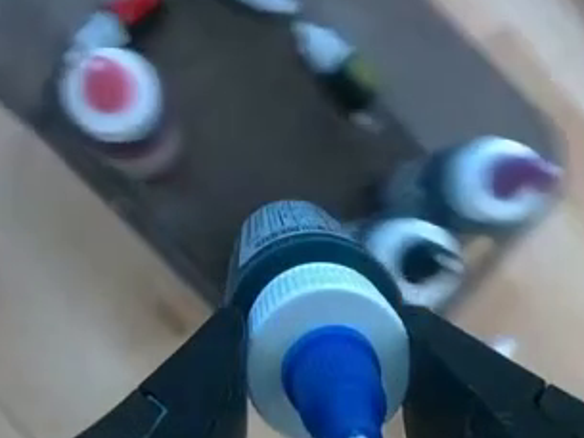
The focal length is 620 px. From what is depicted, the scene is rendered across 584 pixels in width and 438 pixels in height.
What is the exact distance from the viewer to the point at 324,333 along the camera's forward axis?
0.303 ft

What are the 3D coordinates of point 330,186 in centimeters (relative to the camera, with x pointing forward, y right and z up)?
(30.0, 1.8, 1.5)

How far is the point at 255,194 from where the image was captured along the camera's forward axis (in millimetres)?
294

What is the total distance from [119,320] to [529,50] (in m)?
0.242

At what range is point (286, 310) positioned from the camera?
0.307 feet

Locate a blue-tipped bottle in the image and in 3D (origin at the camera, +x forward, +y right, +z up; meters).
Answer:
[318, 333], at (0.093, 0.004, -0.017)

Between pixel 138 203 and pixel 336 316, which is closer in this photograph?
pixel 336 316

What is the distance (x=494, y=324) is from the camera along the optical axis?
30.8cm

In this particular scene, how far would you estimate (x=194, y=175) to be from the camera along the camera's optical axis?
11.43 inches

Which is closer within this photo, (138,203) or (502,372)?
(502,372)

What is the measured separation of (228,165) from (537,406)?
23.4 cm

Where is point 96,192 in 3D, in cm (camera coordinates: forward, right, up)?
(28.4, -9.0, 1.2)

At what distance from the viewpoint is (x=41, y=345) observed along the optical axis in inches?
10.85

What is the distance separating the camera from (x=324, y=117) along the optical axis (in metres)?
0.300

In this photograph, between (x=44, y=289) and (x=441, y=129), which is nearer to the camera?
(x=44, y=289)

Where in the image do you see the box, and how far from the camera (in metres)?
(240, 106), 0.295 metres

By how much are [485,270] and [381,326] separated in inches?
9.03

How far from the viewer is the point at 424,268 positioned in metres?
0.186

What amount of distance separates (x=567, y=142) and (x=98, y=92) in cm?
23.9
